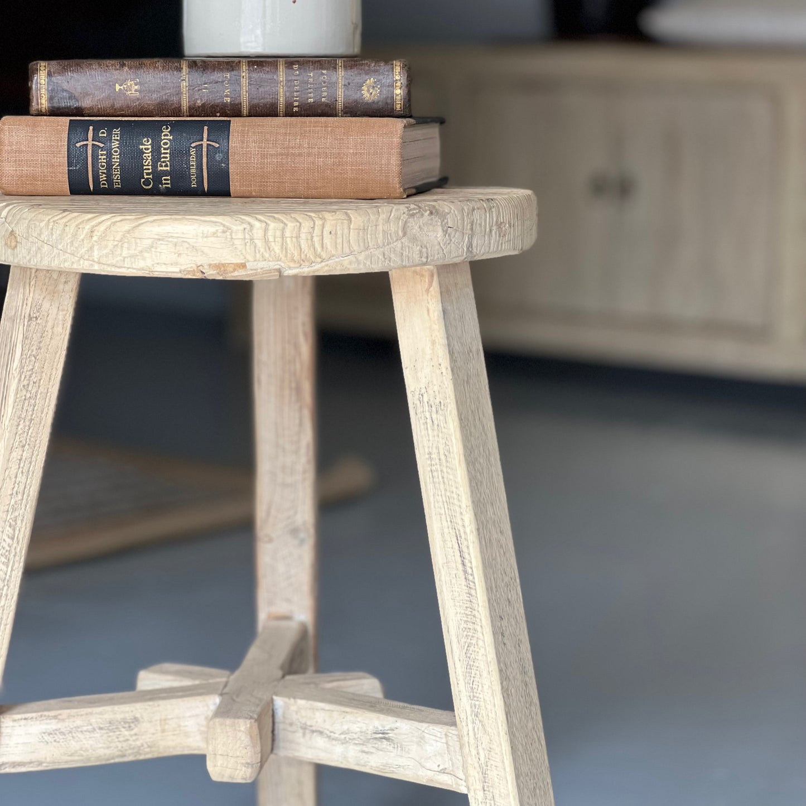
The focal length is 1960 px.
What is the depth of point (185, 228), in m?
1.03
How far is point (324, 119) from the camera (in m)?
1.10
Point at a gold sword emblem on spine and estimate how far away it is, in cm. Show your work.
Position in the image: (204, 154)
Edge pixels: (204, 192), (206, 126)
Size in the image = √((206 - 204)² + (192 - 126)²) = 66 px
True size ≈ 3.7 cm
Distance = focal length × true size / size in the image = 1960 × 3.7 / 66 = 109.9 cm
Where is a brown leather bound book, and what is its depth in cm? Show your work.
Position in the image: (223, 88)
Edge pixels: (33, 88), (407, 88)
Size in the image = 407 - 33 = 374 px
True size ≈ 21.6 cm
Distance = focal length × true size / size in the image = 1960 × 21.6 / 374 = 113.2 cm
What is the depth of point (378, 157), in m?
1.09
